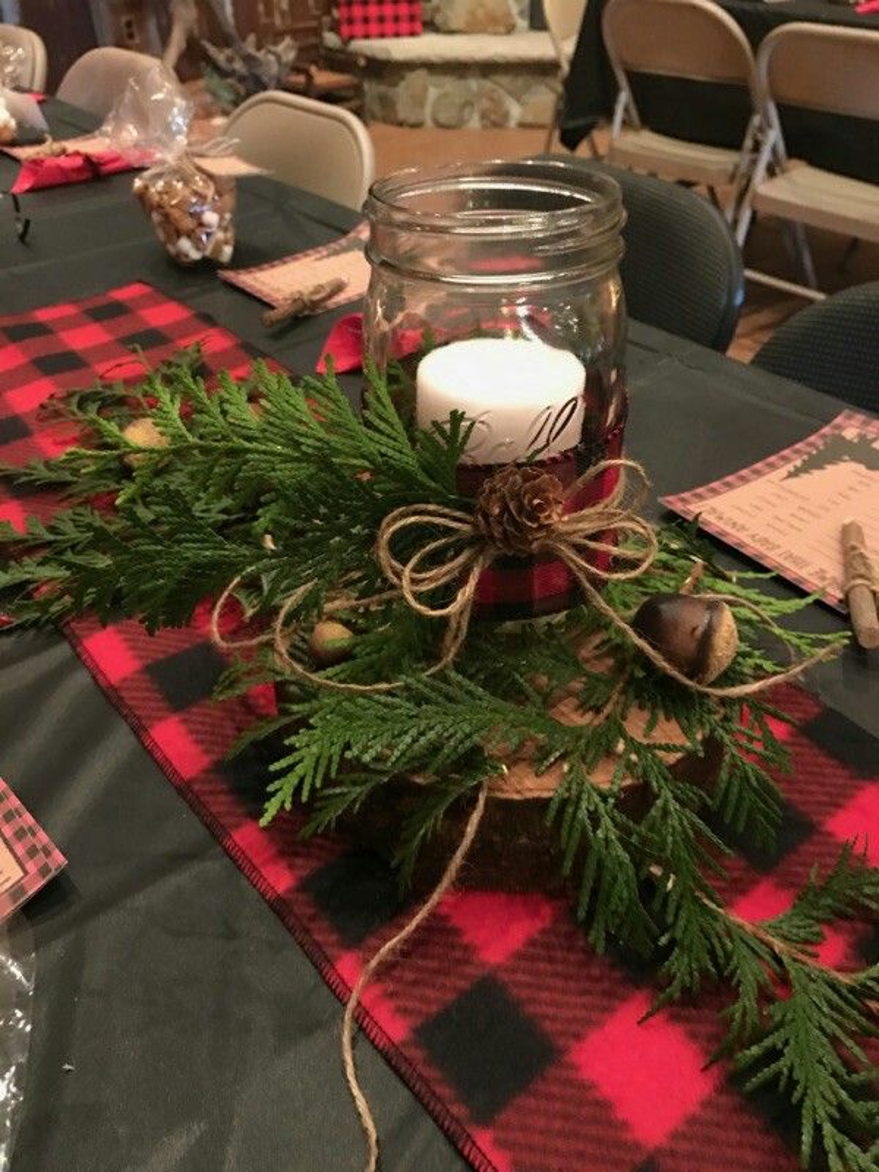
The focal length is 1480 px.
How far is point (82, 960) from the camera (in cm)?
55.4
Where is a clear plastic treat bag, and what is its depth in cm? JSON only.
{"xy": [173, 172], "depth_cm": 113.9}
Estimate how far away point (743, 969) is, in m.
0.516
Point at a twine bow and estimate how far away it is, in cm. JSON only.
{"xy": [479, 555], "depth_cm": 54.1}
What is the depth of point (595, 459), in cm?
57.7
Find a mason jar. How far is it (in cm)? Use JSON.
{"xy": [498, 298], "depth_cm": 57.6}
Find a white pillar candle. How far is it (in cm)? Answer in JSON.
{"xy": [504, 396], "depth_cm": 55.1}
